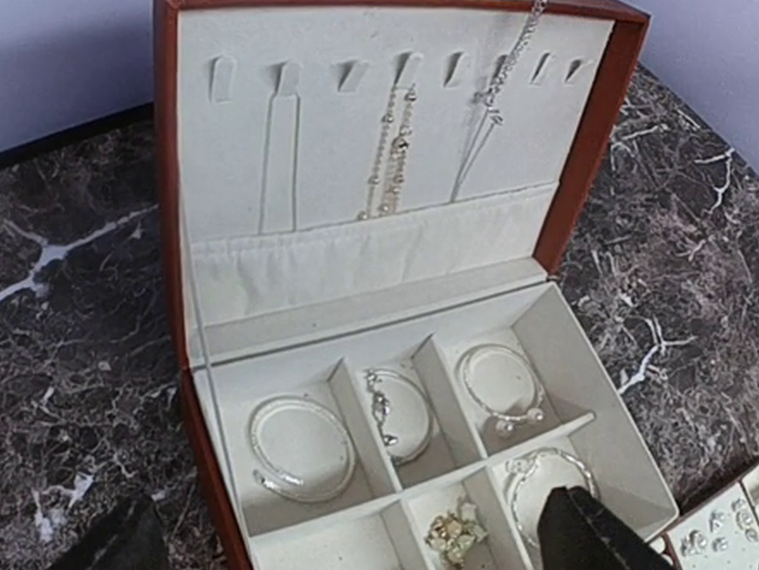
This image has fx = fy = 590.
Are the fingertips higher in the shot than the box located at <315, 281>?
no
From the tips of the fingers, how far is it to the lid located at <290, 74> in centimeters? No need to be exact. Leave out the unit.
17
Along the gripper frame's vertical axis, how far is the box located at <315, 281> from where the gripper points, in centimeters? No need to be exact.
down 6
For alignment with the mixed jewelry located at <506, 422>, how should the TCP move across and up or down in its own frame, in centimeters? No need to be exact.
right 10; down 16
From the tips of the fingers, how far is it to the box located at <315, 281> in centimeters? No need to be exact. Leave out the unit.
20
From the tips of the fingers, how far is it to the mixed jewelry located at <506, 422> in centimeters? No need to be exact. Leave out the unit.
27
